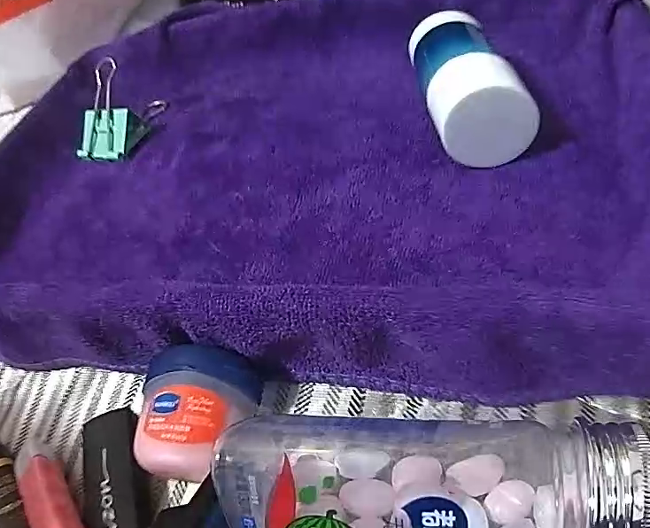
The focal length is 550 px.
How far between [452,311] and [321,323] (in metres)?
0.03

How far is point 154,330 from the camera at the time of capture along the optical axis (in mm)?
149

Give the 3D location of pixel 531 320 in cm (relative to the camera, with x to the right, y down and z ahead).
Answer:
(4.3, 1.2, 10.9)

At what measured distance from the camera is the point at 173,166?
24.9cm

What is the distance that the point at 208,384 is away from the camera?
0.14 m

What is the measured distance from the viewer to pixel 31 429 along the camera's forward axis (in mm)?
175

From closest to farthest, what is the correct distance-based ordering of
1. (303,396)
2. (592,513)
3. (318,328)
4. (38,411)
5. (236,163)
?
(592,513) < (318,328) < (303,396) < (38,411) < (236,163)

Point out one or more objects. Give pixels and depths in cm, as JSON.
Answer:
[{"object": "candy bottle", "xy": [433, 515], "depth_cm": 8.4}]

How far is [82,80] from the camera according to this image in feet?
1.03

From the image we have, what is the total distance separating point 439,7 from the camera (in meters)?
0.25

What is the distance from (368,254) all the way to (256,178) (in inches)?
2.76

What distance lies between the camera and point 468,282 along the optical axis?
159 millimetres

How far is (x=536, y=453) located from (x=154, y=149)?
236mm

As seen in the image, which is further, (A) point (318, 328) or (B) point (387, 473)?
(A) point (318, 328)

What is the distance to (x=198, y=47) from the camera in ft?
0.98

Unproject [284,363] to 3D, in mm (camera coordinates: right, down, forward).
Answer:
(-11, 27, 146)

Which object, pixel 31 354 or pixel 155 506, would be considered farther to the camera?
pixel 31 354

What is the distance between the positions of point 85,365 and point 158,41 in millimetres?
209
